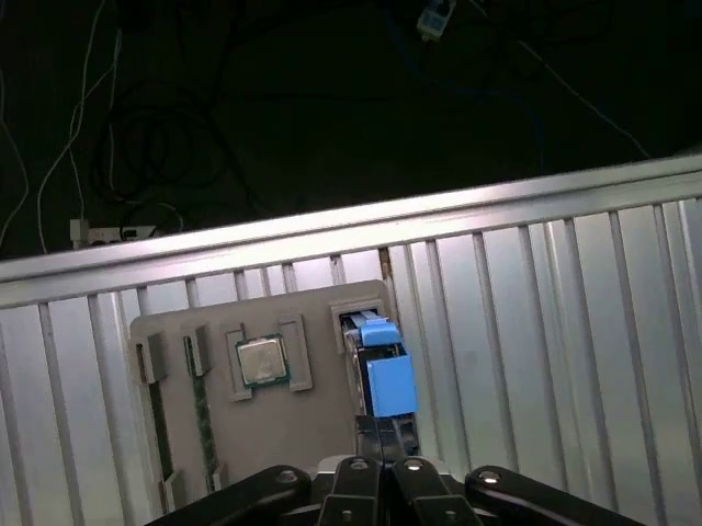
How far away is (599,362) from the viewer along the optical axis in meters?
0.364

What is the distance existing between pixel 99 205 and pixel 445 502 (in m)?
1.304

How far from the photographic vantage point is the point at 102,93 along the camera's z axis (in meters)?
1.171

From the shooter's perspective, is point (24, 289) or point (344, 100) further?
point (344, 100)

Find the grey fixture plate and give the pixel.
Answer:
(308, 433)

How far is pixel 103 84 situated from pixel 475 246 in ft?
4.008

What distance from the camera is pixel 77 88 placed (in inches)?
46.10

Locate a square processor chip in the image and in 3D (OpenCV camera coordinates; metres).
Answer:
[262,359], at (-0.068, 0.070, 0.333)

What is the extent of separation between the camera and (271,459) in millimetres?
345

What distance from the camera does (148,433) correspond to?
32.8 cm

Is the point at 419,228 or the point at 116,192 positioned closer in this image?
the point at 419,228

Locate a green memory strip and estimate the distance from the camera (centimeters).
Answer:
(202, 412), 32.7 centimeters

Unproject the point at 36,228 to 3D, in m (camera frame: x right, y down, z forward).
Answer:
(-0.854, -0.109, 1.166)

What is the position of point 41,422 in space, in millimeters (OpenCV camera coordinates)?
(-250, 124, 346)

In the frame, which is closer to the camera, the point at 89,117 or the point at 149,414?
the point at 149,414

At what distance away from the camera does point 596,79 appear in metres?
1.208

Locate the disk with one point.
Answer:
(388, 377)

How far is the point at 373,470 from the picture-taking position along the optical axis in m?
0.111

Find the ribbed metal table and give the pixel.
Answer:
(550, 318)

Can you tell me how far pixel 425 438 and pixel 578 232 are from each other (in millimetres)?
216

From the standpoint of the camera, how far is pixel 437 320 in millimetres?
358

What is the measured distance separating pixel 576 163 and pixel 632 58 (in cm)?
34.2
